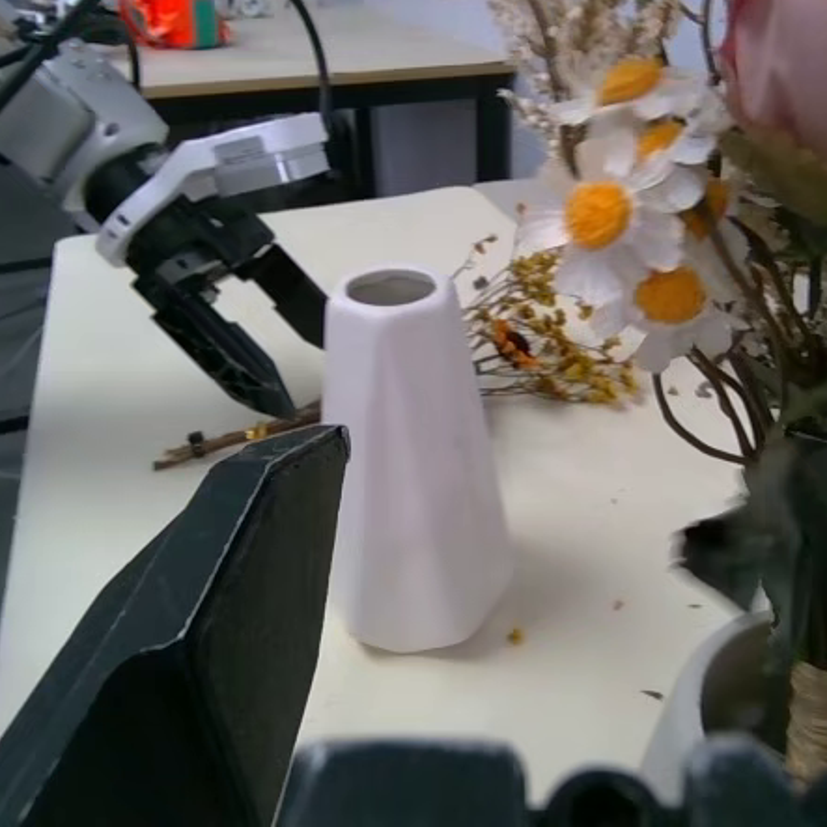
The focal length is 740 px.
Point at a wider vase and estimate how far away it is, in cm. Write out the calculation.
Location: (424, 555)
Edges: (406, 268), (426, 648)
Size in the image = √((426 - 406)² + (648 - 268)²) = 381 px
Real size ≈ 15.1 cm
Depth = focal length × real size / size in the image = 740 × 15.1 / 381 = 29.3 cm
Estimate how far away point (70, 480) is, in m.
0.391
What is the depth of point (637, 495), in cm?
39.9
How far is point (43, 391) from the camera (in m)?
0.467
